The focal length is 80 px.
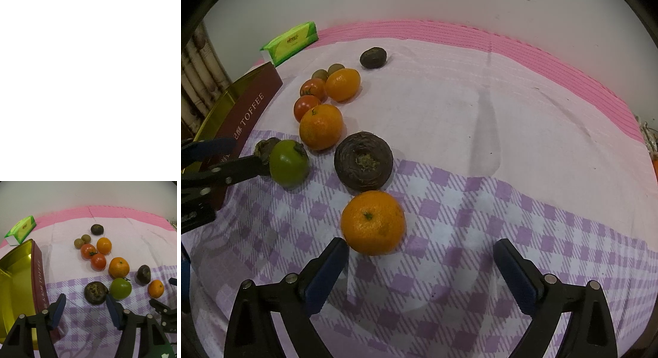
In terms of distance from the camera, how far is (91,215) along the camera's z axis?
29.2 centimetres

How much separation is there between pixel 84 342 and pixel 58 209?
52.3cm

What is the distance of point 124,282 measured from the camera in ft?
0.408

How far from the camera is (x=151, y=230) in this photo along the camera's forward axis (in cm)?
25.6

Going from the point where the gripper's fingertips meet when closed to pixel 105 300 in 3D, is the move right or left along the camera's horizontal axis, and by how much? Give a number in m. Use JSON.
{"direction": "right", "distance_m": 0.034}

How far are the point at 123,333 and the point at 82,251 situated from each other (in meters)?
0.157

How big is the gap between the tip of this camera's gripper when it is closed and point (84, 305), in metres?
0.024

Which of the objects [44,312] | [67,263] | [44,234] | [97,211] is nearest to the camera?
[44,312]

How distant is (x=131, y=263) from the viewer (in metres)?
0.178

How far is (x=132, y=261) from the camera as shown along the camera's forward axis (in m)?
0.180

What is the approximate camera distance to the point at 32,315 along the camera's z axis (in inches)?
2.42

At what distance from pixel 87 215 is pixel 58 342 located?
404mm

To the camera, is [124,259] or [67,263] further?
[67,263]

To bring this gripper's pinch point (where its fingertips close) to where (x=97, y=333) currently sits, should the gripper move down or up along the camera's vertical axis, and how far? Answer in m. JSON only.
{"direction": "down", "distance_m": 0.069}

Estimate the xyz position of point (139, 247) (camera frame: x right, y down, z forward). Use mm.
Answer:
(144, -63, 202)

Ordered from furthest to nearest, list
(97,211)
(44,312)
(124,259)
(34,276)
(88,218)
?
(97,211), (88,218), (124,259), (34,276), (44,312)

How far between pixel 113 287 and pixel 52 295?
11.6 centimetres

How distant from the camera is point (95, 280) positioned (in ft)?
0.528

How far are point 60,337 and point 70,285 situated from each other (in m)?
0.105

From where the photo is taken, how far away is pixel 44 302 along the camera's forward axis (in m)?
0.121

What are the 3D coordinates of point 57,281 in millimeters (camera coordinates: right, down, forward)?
(-63, 24, 162)

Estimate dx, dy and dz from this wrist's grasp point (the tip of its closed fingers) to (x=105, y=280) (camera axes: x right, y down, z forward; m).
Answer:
(0.037, -0.020, 0.031)

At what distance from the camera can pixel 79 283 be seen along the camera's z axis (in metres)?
0.157

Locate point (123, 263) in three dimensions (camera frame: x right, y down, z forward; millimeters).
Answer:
(63, -11, 142)

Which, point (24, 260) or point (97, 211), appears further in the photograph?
point (97, 211)

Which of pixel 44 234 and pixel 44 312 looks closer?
pixel 44 312

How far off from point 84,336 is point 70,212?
1.460 feet
